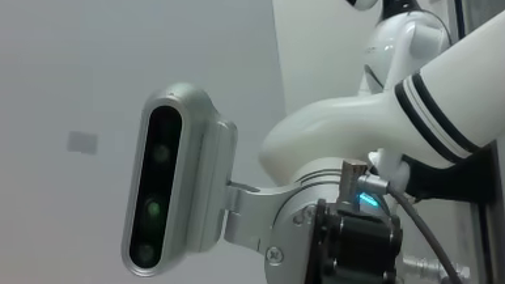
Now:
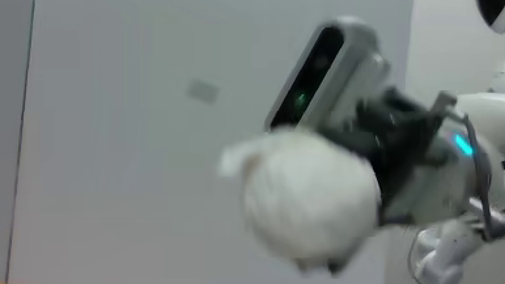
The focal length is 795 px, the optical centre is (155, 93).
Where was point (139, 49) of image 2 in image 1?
[3, 111]
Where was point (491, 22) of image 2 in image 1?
[353, 2]
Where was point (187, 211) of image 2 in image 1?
[90, 272]
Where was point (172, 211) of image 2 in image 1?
[73, 276]
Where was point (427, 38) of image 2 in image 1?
[298, 27]
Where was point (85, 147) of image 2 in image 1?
out of view
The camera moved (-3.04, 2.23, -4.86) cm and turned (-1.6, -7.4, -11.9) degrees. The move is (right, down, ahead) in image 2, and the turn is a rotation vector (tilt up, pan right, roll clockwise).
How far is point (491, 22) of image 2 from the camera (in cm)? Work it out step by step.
In image 1: (353, 2)
Lens distortion: small
With the camera's turn undone = (353, 2) rotated by (1.6, 7.4, 11.9) degrees = (484, 31)
Disparity in y = 31 − 22 = 9 px, too small to triangulate
Depth ≈ 204.2 cm
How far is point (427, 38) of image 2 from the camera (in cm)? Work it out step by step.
In image 1: (298, 27)
Lens distortion: small
With the camera's turn undone = (298, 27) rotated by (1.6, 7.4, 11.9) degrees = (420, 45)
Disparity in x = 420 − 427 = -7 px, too small to triangulate
Depth ≈ 250.1 cm
